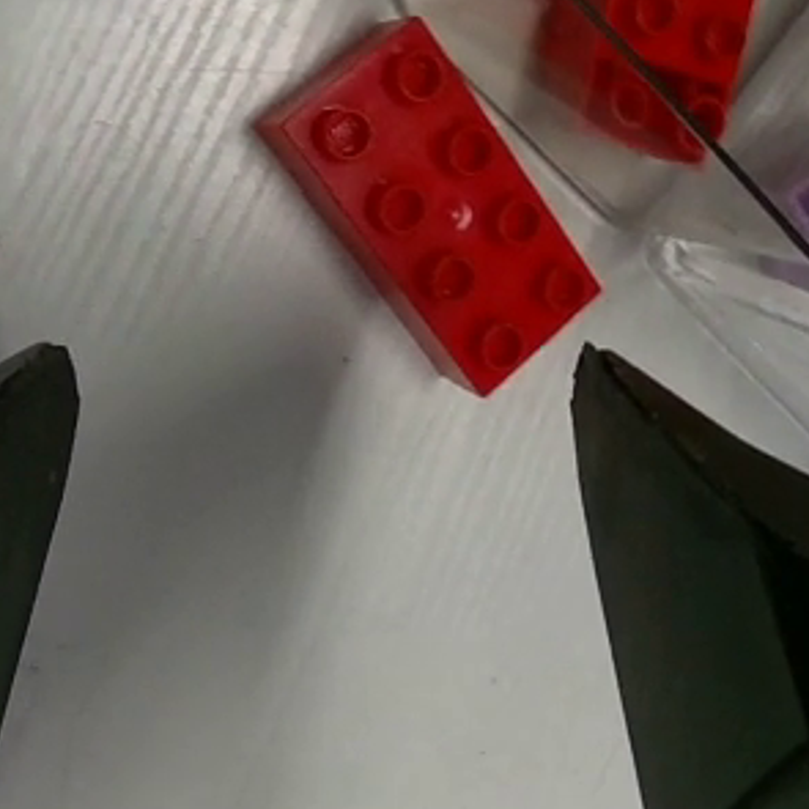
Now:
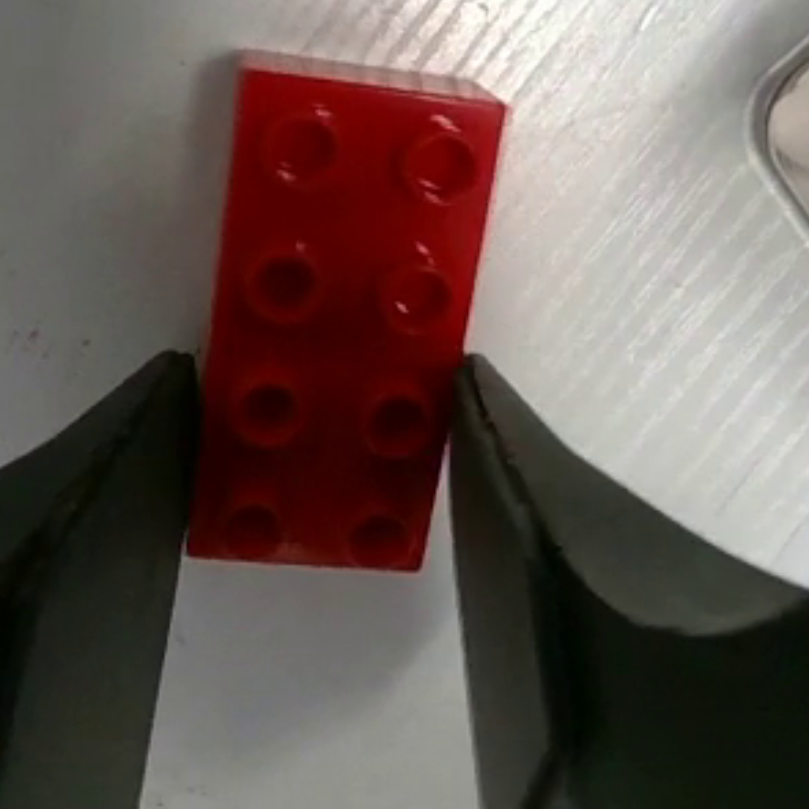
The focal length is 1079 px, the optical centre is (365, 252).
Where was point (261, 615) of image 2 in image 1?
[97, 462]
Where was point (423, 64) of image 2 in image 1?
out of view
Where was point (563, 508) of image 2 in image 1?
on the gripper
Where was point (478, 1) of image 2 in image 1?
out of view
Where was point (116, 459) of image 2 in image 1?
on the gripper
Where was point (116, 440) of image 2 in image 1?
on the gripper
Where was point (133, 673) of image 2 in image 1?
on the gripper
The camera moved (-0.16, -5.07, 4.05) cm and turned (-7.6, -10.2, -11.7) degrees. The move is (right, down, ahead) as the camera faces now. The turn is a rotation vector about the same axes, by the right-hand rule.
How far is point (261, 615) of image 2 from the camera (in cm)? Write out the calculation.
Same point in image 1: (97, 462)
Lens distortion: small
With the camera's turn undone = (97, 462) rotated by (7.6, 10.2, 11.7) degrees = (275, 276)
Shift in y = 276 - 615 = -339 px
Pixels from centre = 276 - 252 = 24 px
Depth = (focal length * move down - pixels from centre * move ahead) / shift = (1079 * (-5.07) - 24 * 4.05) / (-339) = (-5470.53 - 97.2) / (-339) = -5567.73 / (-339) = 16.4 cm
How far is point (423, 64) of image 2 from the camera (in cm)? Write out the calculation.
Same point in image 1: out of view, so can't triangulate
Depth ≈ 14.2 cm
